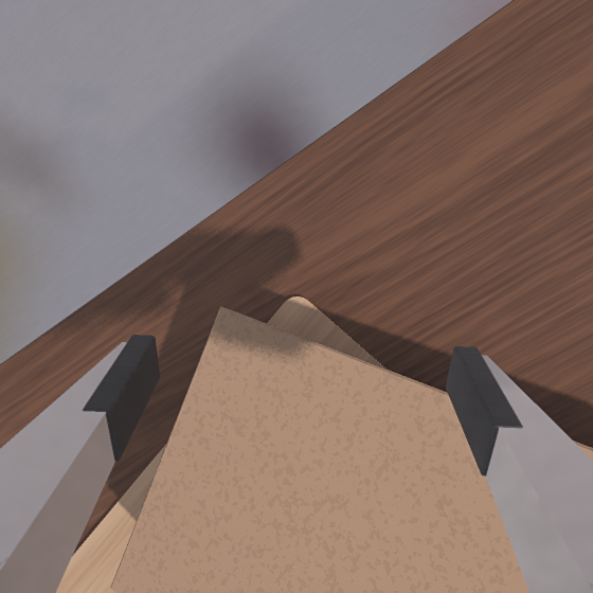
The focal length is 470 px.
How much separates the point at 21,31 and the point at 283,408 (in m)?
1.81

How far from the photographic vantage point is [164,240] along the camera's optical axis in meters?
1.16

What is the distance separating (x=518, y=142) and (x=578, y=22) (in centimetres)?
5.8

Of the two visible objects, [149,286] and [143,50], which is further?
[143,50]

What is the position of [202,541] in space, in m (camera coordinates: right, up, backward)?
(-0.034, -0.088, -0.170)

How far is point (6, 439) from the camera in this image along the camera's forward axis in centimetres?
26.0

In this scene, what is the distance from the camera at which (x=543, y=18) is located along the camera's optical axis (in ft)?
0.69

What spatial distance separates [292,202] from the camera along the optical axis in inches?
9.11

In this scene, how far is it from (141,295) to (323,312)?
0.330ft

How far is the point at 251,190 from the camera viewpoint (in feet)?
0.79

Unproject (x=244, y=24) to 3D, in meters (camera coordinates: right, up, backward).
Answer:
(-0.134, 0.693, -1.209)

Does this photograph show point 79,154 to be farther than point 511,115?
Yes

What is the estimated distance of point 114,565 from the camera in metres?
0.22

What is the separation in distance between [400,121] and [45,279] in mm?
1263

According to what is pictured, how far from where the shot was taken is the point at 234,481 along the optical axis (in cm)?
17.0

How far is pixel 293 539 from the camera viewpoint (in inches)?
6.28

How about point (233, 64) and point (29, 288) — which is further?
point (29, 288)
